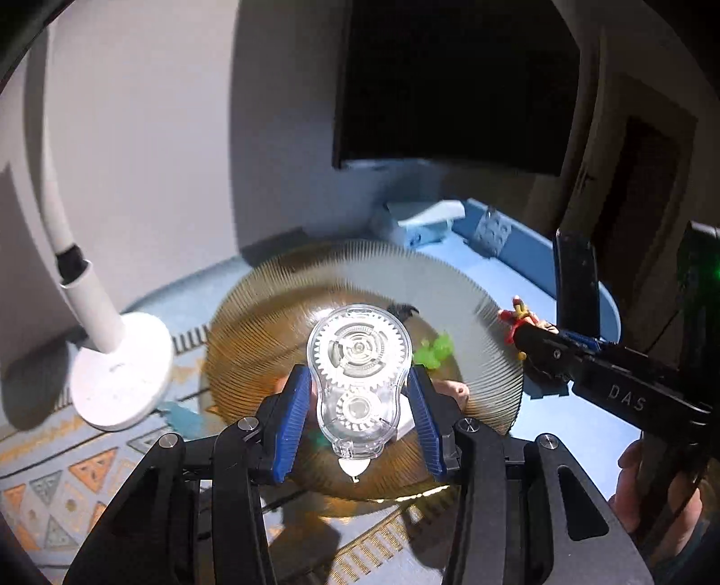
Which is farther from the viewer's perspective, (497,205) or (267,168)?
(497,205)

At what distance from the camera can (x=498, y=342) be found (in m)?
0.241

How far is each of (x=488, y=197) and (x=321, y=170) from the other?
588 millimetres

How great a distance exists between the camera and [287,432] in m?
0.080

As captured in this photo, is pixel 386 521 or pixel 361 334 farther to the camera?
pixel 386 521

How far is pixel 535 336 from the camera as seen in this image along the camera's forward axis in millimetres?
148

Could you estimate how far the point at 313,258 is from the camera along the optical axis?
1.007 ft

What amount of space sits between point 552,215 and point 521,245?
140.5 cm

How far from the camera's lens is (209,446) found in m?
0.068

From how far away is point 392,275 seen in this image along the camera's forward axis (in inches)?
13.20

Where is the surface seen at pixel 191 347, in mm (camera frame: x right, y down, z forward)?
(-184, 53, 267)

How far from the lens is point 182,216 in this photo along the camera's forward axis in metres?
0.278

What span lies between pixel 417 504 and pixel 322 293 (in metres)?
0.245

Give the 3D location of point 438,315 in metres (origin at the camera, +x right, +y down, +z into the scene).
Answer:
(0.097, 0.018, 0.318)

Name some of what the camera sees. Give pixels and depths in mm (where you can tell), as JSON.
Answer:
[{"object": "clear correction-tape dispenser", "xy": [360, 360]}, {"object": "green toy", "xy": [434, 348], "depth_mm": 268}, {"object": "ribbed amber glass bowl", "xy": [450, 279]}]

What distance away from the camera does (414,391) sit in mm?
104

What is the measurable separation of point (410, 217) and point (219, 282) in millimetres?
313

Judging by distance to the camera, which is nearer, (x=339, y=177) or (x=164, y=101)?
(x=164, y=101)
